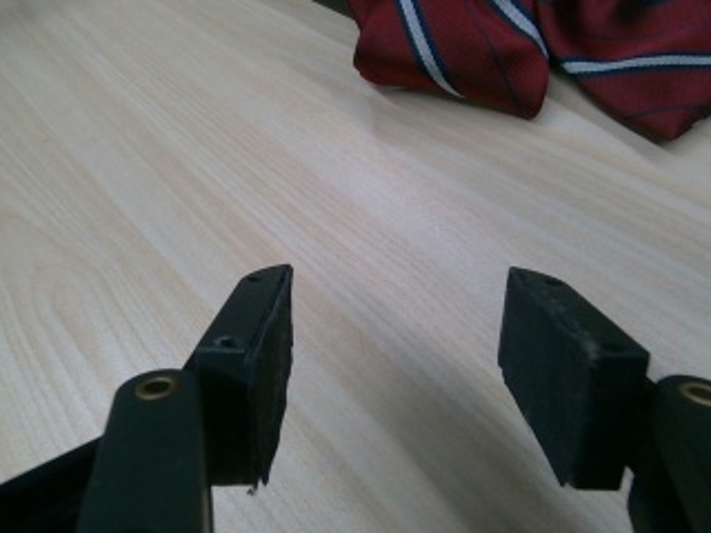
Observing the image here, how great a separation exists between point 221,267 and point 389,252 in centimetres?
5.7

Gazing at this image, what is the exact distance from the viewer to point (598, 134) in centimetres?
15.5

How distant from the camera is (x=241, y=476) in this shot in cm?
7.2

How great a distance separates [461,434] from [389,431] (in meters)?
0.018

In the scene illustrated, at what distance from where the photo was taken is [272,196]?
171 millimetres

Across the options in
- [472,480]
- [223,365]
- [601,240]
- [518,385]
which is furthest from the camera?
[601,240]

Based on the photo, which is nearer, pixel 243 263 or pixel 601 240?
pixel 601 240

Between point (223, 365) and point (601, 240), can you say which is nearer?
point (223, 365)

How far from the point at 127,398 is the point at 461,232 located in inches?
4.35

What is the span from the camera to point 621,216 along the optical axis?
14.2 centimetres

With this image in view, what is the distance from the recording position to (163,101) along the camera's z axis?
0.206 metres

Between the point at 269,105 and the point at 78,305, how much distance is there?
0.337 ft

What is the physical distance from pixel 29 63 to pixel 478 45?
22.4 cm

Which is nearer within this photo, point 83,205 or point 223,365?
point 223,365

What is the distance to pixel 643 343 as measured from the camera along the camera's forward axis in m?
0.125

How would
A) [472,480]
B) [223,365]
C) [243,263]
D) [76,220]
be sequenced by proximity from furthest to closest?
[76,220]
[243,263]
[472,480]
[223,365]

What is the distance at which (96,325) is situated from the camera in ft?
0.529

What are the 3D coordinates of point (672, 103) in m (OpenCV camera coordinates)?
(0.094, -0.048, 0.143)

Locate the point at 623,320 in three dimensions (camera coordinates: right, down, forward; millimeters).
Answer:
(71, 14, 129)

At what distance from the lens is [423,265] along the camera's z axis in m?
0.147

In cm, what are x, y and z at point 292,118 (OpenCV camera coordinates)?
(-2.4, -5.7, 18.6)

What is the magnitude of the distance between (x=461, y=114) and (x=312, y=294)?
3.24 inches

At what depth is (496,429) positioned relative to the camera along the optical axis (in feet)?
0.404
